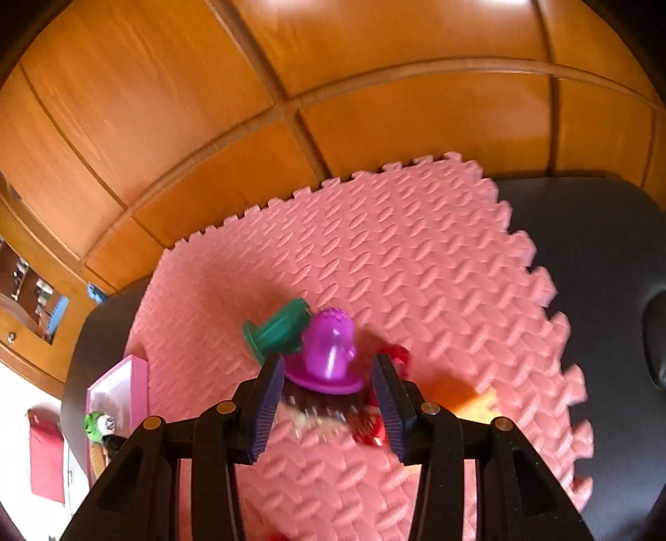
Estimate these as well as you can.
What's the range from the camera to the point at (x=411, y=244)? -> 9.3 in.
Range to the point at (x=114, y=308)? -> 22.1 in.
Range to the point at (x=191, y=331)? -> 11.5 in.
